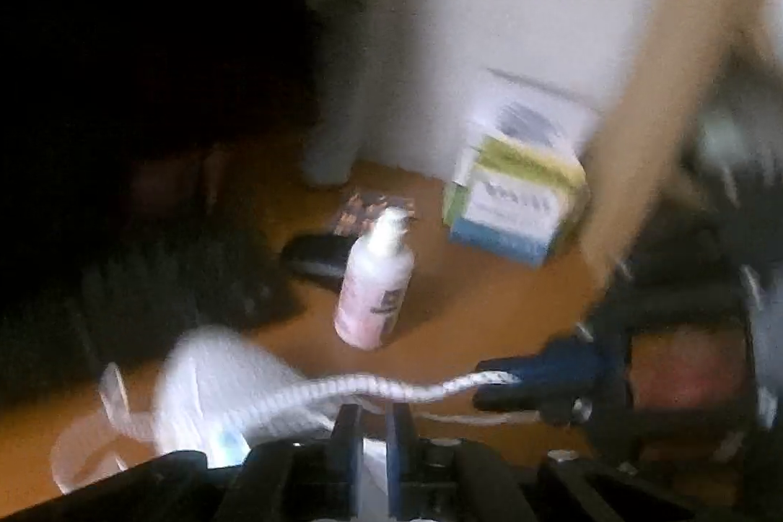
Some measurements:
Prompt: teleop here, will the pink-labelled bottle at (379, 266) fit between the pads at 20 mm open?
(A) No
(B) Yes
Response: A

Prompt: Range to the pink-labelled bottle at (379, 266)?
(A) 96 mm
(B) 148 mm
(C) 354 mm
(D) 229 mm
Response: C

